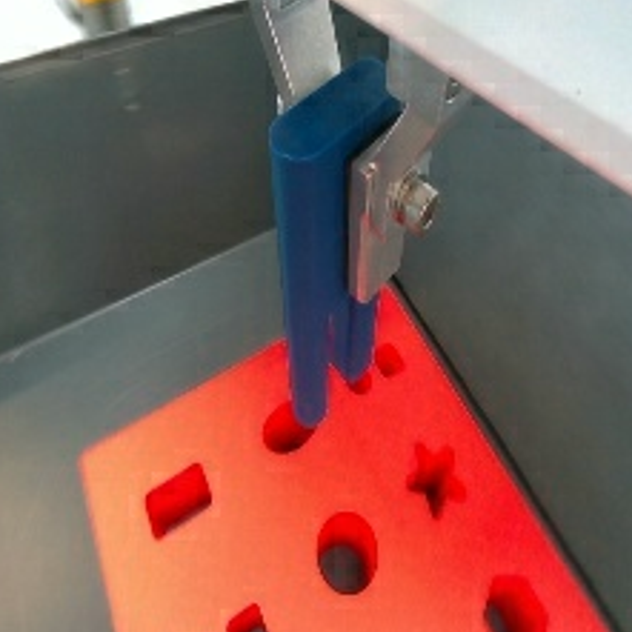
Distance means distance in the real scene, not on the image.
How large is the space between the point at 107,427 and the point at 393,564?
221 millimetres

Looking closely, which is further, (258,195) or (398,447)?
(258,195)

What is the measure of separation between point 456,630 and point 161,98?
333 mm

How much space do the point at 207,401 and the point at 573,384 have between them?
9.92 inches

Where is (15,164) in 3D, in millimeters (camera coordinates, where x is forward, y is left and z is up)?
(310, 205, 78)

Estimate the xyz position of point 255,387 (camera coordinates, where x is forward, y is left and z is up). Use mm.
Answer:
(298, 40, -36)

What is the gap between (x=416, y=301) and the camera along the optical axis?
0.394 m

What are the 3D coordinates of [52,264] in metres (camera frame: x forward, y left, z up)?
(0.349, 0.204, 0.030)

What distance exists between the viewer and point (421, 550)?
0.252 metres

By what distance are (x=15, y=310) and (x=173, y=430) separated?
6.64 inches

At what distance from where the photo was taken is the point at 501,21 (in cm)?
6.7

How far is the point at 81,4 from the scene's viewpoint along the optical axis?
1.115 ft

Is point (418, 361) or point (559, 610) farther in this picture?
point (418, 361)

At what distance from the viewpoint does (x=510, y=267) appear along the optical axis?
342mm

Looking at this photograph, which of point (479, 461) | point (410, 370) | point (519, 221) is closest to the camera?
point (479, 461)

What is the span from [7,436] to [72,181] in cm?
14.8

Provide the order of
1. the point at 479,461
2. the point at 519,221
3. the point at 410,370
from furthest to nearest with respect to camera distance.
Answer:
the point at 519,221 → the point at 410,370 → the point at 479,461

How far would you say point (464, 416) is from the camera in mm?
295

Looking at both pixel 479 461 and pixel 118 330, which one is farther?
pixel 118 330

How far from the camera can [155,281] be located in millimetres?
398

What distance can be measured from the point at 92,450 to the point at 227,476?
0.275ft

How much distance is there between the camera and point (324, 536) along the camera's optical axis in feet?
0.873

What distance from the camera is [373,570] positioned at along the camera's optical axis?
0.258 meters
